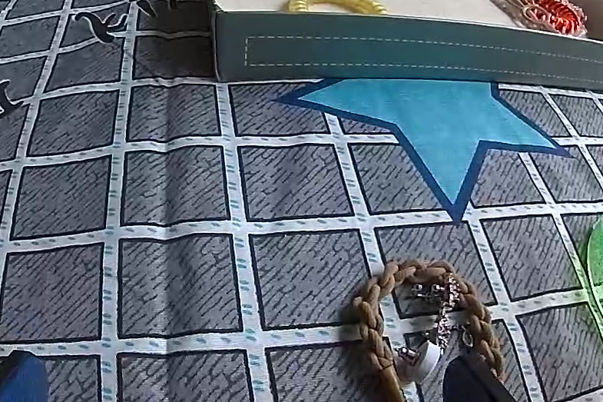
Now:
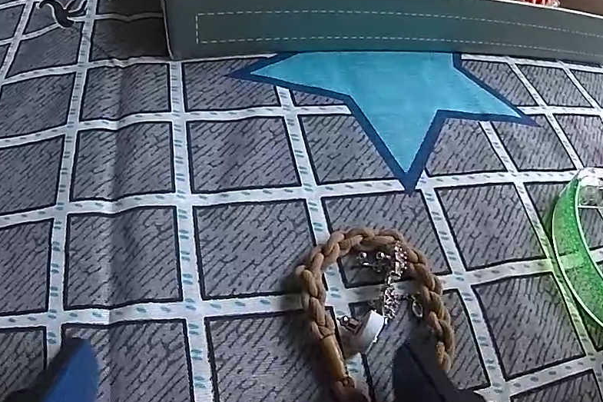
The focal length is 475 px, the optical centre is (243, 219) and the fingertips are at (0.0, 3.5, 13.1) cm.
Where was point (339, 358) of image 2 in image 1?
[398, 388]
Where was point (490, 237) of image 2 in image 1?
[532, 268]
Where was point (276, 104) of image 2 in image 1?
[325, 131]
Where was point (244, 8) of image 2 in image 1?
[294, 32]
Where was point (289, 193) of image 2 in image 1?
[343, 223]
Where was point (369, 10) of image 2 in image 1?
[414, 38]
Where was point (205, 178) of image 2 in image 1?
[259, 206]
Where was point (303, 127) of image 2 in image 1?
[353, 156]
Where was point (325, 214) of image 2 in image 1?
[378, 244]
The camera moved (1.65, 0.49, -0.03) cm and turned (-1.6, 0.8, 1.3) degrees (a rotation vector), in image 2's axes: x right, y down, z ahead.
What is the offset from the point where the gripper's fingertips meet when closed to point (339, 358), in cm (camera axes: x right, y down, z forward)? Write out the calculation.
In image 1: (398, 388)
Lens distortion: too large to triangulate
Depth ≈ 12.4 cm
Right of the camera ≈ 2.6 cm
Down from the camera ≈ 3.8 cm
From the fingertips = (right, down, depth) − fingertips = (2.6, 3.8, 12.4) − (0.0, 3.5, 13.1) = (2.6, 0.3, -0.7) cm
Would closing now pinch that exact spot? maybe
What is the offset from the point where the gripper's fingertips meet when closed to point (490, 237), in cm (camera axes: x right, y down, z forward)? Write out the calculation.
In image 1: (532, 268)
Lens distortion: too large to triangulate
Depth ≈ 15.3 cm
Right of the camera ≈ 8.8 cm
Down from the camera ≈ 0.6 cm
From the fingertips = (right, down, depth) − fingertips = (8.8, 0.6, 15.3) − (0.0, 3.5, 13.1) = (8.8, -2.9, 2.2) cm
Would closing now pinch that exact spot? no
